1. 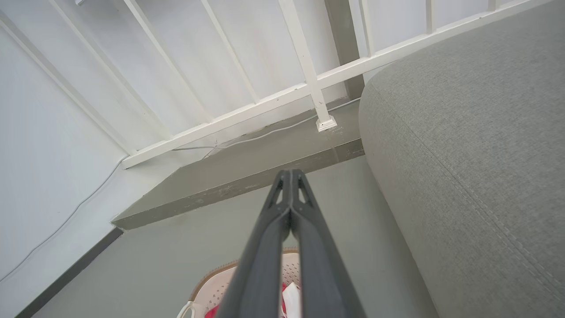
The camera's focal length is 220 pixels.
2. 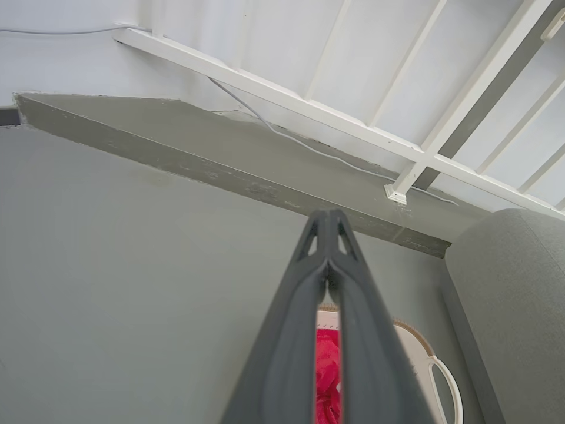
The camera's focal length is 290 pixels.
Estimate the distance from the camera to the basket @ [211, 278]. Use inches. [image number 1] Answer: 17.9 in
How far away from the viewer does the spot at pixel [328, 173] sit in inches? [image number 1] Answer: 29.2 in
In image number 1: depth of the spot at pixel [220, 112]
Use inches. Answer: 41.2 in
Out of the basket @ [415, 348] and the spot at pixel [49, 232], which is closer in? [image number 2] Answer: the basket @ [415, 348]
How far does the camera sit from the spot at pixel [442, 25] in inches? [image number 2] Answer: 31.0 in
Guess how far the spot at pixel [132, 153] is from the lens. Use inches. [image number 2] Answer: 29.4 in
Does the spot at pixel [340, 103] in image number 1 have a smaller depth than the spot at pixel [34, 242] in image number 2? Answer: no
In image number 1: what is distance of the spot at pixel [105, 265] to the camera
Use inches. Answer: 33.6 in
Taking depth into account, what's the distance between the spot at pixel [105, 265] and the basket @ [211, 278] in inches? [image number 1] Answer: 28.4 in
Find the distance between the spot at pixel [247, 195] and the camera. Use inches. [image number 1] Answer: 32.4 in
